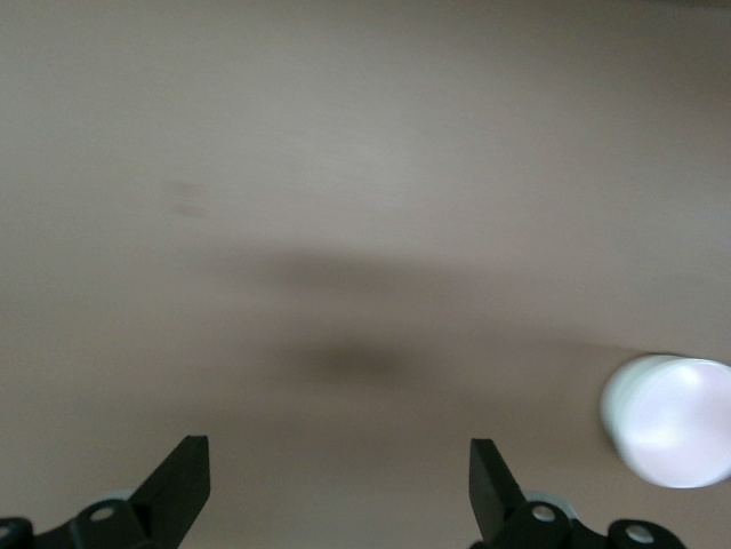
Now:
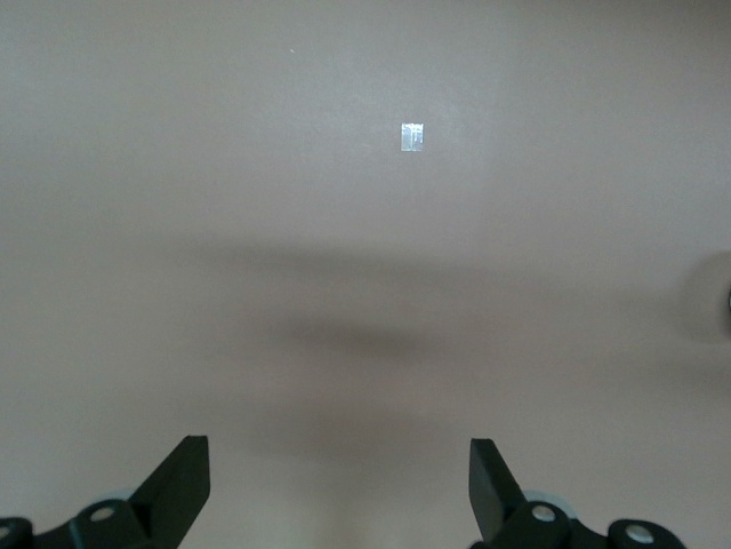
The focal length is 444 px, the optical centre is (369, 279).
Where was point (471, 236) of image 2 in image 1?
[263, 333]
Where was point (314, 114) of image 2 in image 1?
[41, 174]
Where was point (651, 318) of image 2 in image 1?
[506, 435]
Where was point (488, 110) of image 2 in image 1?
[273, 173]
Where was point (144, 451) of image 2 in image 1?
out of view
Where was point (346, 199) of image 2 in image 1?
[94, 284]
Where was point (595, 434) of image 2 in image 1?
out of view
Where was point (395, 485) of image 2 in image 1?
out of view
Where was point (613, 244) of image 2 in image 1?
[451, 344]
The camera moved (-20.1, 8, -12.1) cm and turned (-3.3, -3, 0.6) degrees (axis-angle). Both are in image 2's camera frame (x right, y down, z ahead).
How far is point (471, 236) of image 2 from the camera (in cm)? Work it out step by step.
Match in image 1: (263, 333)
Lens distortion: small
Corrected for the turn = (263, 333) rotated by (3.3, 3, -0.6) degrees = (288, 308)
Parallax in x = 288 - 471 = -183 px
Pixels from centre = 288 - 369 = -81 px
Depth = (focal length * move right - pixels from centre * move ahead) / parallax = (444 * (-20.1) - (-81) * (-12.1)) / (-183) = (-8924.4 - 980.1) / (-183) = -9904.5 / (-183) = 54.1 cm
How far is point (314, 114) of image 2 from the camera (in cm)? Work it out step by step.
Match in image 1: (41, 174)
Lens distortion: small
Corrected for the turn = (41, 174) rotated by (3.3, 3, -0.6) degrees = (70, 154)
Parallax in x = 70 - 314 = -244 px
Pixels from centre = 70 - 369 = -299 px
Depth = (focal length * move right - pixels from centre * move ahead) / parallax = (444 * (-20.1) - (-299) * (-12.1)) / (-244) = (-8924.4 - 3617.9) / (-244) = -12542.3 / (-244) = 51.4 cm
